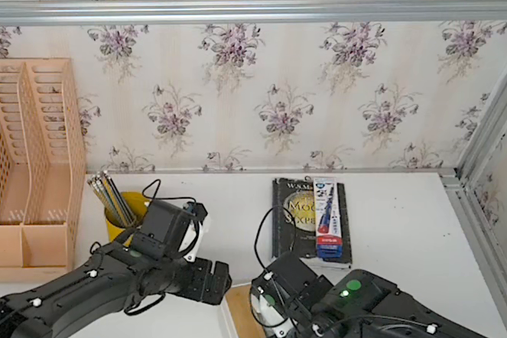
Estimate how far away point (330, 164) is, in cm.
126.2
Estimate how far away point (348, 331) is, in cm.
58.0
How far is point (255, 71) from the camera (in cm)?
109.6
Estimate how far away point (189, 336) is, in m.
0.969
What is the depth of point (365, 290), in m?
0.591
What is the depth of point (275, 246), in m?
1.085
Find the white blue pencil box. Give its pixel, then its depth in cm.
(328, 197), 114.3 cm
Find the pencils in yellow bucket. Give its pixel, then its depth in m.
(109, 196), 0.988 m
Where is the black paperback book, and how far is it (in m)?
(294, 224), 1.122 m
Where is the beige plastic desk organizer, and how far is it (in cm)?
(8, 134), 117.0 cm
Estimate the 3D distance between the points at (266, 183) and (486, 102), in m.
0.473
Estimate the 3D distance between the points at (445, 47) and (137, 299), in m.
0.787
